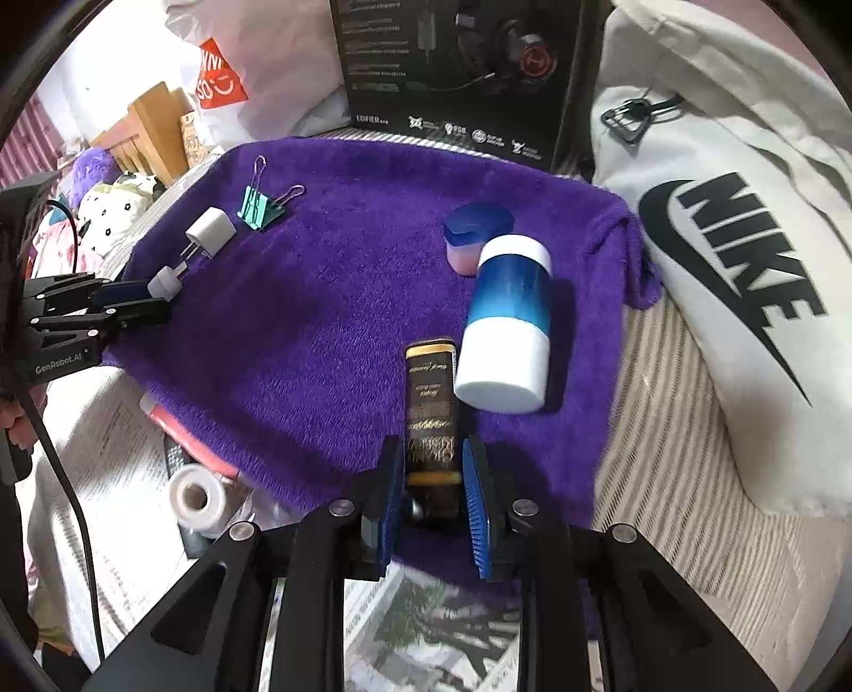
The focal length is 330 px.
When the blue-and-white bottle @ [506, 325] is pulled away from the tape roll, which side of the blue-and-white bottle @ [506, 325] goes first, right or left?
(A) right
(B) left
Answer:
(A)
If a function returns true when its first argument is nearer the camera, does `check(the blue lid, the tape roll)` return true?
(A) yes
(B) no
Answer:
(B)
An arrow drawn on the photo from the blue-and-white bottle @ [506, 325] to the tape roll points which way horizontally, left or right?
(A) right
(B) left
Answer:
(B)
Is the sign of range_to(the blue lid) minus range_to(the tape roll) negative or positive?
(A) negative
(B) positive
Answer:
(B)
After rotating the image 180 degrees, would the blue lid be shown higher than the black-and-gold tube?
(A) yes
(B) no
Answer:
(B)
